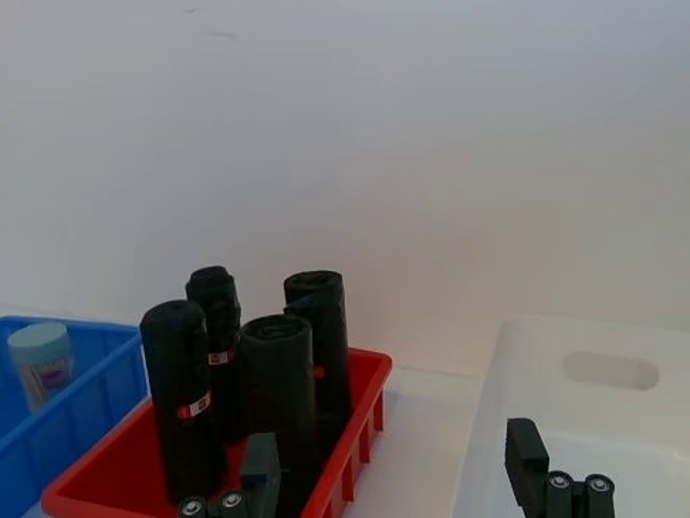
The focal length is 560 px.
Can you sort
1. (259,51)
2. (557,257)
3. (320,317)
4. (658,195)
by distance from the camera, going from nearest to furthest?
(320,317), (658,195), (557,257), (259,51)

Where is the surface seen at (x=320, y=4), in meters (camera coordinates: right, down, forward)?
(-0.022, -0.234, 0.519)

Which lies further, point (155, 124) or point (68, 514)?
point (155, 124)

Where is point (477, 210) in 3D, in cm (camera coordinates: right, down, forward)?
(12.7, -4.6, 52.9)

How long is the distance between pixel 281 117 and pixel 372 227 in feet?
0.472

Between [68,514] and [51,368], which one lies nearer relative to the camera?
[68,514]

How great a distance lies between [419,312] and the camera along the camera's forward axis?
0.589m

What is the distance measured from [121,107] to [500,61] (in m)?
0.404

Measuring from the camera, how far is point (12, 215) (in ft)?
2.398

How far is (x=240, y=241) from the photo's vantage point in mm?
637

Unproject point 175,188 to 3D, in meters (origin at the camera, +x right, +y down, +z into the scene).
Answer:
(-0.189, -0.079, 0.640)

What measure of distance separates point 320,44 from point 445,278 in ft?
0.844

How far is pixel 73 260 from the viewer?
0.727 meters

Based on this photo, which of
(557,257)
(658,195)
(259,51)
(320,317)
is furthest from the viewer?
(259,51)

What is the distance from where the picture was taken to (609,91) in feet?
1.494

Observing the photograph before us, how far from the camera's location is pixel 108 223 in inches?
27.06

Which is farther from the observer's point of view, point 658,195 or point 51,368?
point 51,368

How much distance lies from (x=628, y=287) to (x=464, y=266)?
0.502 ft

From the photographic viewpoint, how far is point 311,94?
550 mm

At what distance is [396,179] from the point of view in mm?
548

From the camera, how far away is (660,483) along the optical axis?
0.425 m

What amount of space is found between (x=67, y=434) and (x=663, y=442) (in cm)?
50.0

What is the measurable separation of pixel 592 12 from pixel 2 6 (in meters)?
0.605
